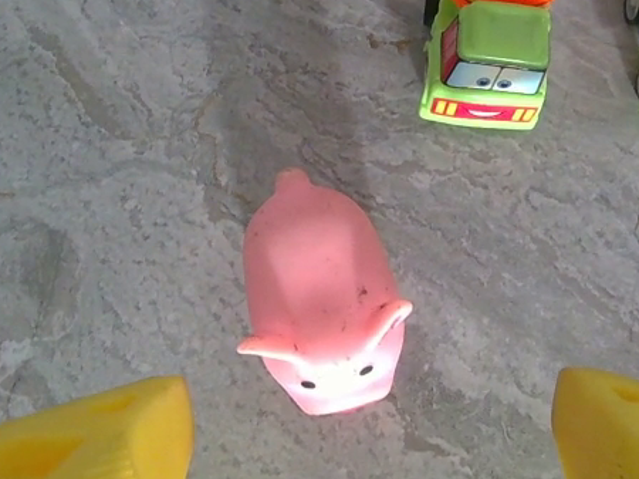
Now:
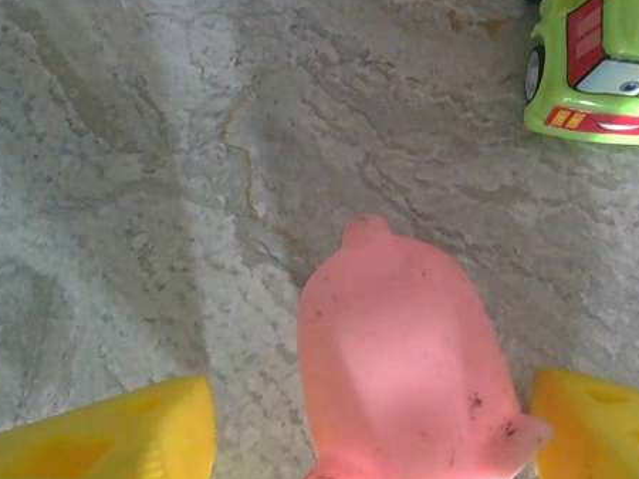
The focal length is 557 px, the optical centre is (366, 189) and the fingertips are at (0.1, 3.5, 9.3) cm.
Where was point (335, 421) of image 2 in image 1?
[264, 305]
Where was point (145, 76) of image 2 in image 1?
[138, 82]
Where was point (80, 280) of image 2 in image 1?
[84, 233]
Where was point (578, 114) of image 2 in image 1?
[452, 103]
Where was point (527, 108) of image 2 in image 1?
[420, 102]
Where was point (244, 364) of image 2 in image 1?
[208, 293]
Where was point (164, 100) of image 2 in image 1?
[151, 100]
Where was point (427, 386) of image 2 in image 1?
[328, 280]
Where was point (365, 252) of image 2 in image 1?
[290, 193]
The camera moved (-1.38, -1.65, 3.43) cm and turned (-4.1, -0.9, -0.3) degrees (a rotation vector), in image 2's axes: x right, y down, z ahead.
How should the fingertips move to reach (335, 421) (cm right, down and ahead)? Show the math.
Same point in image 1: (264, 305)
Lens distortion: small
Corrected for the turn = (264, 305) rotated by (4.1, 0.9, 0.3) degrees = (274, 263)
Shift in y = 263 - 421 = -158 px
Pixels from centre = 263 - 189 = 74 px
Depth = (focal length * move down - pixels from centre * move ahead) / shift = (557 * (-1.65) - 74 * 3.43) / (-158) = (-919.05 - 253.82) / (-158) = -1172.87 / (-158) = 7.4 cm
Right of the camera = (x - centre x) * depth / focal length = (335 - 366) * 7.4 / 557 = -0.4 cm
Down from the camera = (y - centre y) * depth / focal length = (421 - 189) * 7.4 / 557 = 3.1 cm
From the fingertips = (right, down, depth) - fingertips = (-0.4, 3.1, 7.4) - (0.1, 3.5, 9.3) = (-0.5, -0.4, -1.9) cm
Would closing now pinch that exact spot? maybe
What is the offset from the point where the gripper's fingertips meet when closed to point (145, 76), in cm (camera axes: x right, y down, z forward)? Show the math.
Same point in image 1: (138, 82)
Lens distortion: small
Corrected for the turn = (138, 82) rotated by (4.1, 0.9, 0.3) degrees = (145, 40)
Shift in y = 40 - 76 = -36 px
Pixels from centre = 40 - 189 = -149 px
Depth = (focal length * move down - pixels from centre * move ahead) / shift = (557 * (-1.65) - (-149) * 3.43) / (-36) = (-919.05 - (-511.07)) / (-36) = -407.98 / (-36) = 11.3 cm
Right of the camera = (x - centre x) * depth / focal length = (145 - 366) * 11.3 / 557 = -4.5 cm
Down from the camera = (y - centre y) * depth / focal length = (76 - 189) * 11.3 / 557 = -2.3 cm
From the fingertips = (right, down, depth) - fingertips = (-4.5, -2.3, 11.3) - (0.1, 3.5, 9.3) = (-4.6, -5.8, 2.0) cm
Would closing now pinch that exact spot? no
